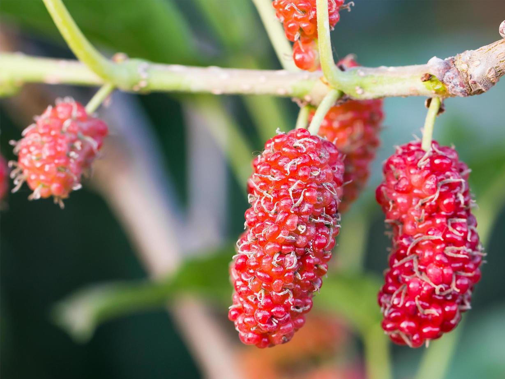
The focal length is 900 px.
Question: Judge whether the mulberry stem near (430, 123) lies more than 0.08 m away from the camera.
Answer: Yep

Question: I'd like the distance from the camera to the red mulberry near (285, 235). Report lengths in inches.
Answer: It's roughly 4.3 in from the lens.

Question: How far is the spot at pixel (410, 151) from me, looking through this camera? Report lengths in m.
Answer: Roughly 0.119 m from the viewpoint.

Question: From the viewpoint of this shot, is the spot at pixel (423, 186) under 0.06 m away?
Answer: Nope

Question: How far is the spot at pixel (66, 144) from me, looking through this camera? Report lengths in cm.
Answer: The spot at pixel (66, 144) sits about 12.5 cm away.

